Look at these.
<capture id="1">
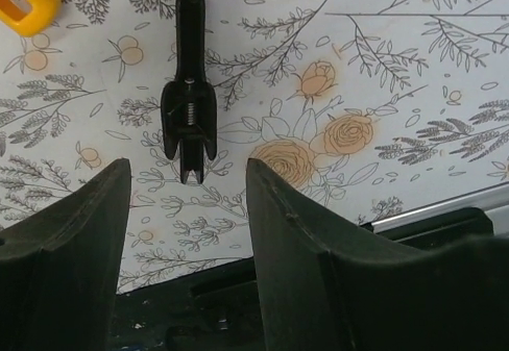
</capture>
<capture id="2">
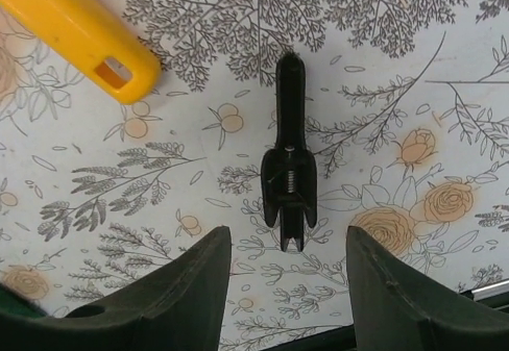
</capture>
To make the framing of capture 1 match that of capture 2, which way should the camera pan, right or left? Left.
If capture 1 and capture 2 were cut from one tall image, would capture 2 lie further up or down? Up.
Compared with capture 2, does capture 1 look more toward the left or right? Right.
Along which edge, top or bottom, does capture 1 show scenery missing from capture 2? Bottom.
